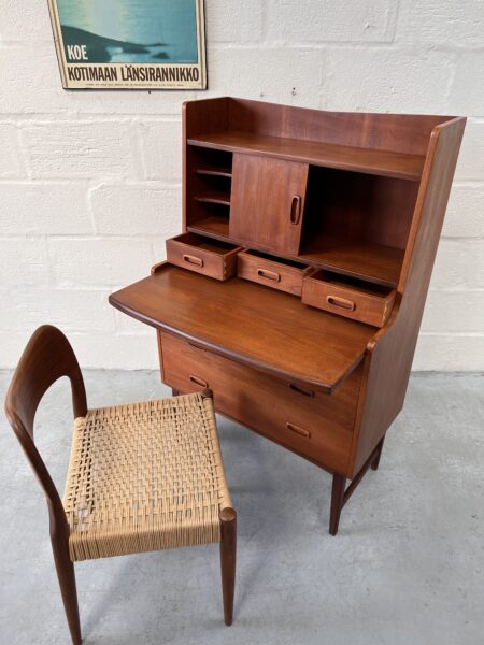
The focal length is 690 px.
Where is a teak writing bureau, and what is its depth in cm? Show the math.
Position in the image: (300, 272)
Endpoints: (316, 111), (329, 530)
Size in the image = √((329 − 316)² + (530 − 111)²) = 419 px
Physical size ≈ 124.0 cm
Depth = focal length × physical size ÷ size in the image = 690 × 124.0 ÷ 419 = 204.2 cm
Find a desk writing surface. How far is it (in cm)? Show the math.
Position in the image: (250, 325)
Endpoints: (112, 295), (359, 357)
Size in the image = √((359 − 112)² + (357 − 295)²) = 255 px
Physical size ≈ 71.4 cm
Depth = focal length × physical size ÷ size in the image = 690 × 71.4 ÷ 255 = 193.2 cm
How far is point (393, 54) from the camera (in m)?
2.31
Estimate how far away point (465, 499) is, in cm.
235.8
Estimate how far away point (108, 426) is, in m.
2.04
